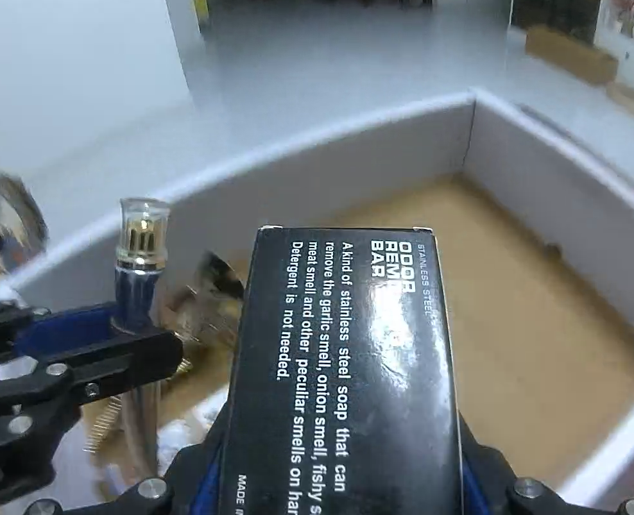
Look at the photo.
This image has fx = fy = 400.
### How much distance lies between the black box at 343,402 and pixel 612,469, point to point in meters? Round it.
0.14

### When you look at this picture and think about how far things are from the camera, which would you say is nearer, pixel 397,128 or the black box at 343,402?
black box at 343,402

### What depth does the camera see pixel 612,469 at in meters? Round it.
0.12

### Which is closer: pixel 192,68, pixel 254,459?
pixel 254,459

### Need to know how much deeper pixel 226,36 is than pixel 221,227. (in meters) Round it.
2.61

